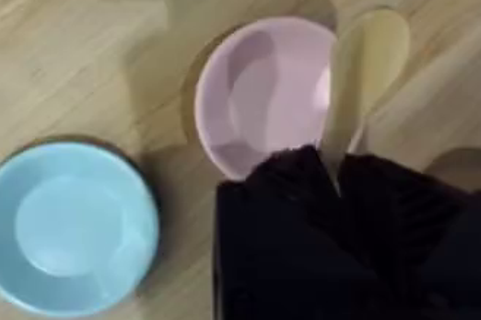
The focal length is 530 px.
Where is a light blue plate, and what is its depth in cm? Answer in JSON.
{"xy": [66, 214], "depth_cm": 23.6}
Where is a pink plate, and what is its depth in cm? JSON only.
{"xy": [263, 84], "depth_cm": 24.0}
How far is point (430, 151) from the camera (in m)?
0.264
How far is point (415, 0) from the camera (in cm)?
25.2
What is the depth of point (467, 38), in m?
0.259
